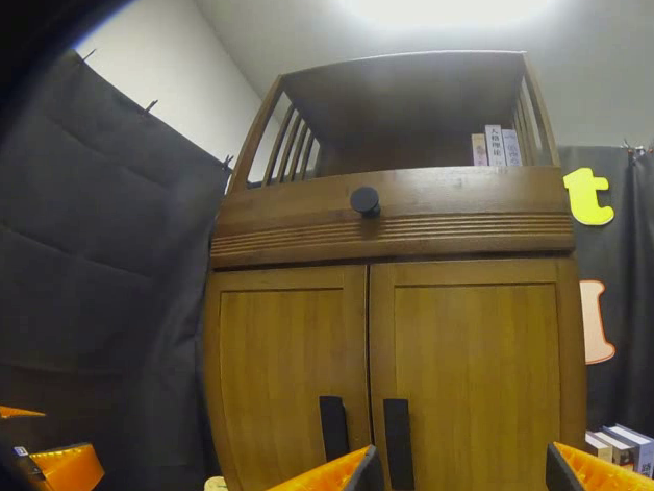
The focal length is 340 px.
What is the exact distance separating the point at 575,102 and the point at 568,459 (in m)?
1.808

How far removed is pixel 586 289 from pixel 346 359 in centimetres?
91.0

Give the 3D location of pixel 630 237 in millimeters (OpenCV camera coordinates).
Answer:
(1037, -85, 816)

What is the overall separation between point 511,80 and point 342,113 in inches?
17.68

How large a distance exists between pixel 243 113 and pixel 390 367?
2.099m

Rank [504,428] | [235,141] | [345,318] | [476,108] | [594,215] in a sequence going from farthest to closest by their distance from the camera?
[235,141] > [594,215] > [476,108] > [345,318] > [504,428]

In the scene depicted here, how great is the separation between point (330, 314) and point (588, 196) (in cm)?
112.0

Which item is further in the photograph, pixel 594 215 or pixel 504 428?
pixel 594 215

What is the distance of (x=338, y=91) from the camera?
803mm

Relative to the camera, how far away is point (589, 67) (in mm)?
1176

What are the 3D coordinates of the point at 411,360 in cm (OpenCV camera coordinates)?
(9.8, 15.8, 37.4)

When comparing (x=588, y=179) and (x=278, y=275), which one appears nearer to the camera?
(x=278, y=275)

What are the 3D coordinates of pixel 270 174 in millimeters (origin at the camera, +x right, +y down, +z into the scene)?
(-134, -174, 719)

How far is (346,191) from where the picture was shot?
496 mm

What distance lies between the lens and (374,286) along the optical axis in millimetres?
426

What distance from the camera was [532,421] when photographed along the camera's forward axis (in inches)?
11.28

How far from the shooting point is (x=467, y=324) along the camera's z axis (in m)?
0.365

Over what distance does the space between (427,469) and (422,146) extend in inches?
33.99

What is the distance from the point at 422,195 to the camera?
1.480 feet

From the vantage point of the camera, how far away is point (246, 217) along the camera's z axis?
539 millimetres

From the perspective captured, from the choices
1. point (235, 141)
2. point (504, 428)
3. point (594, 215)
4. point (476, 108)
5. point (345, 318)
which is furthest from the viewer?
point (235, 141)

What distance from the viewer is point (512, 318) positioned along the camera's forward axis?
34.5 centimetres

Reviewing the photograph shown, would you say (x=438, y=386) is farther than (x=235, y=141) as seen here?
No
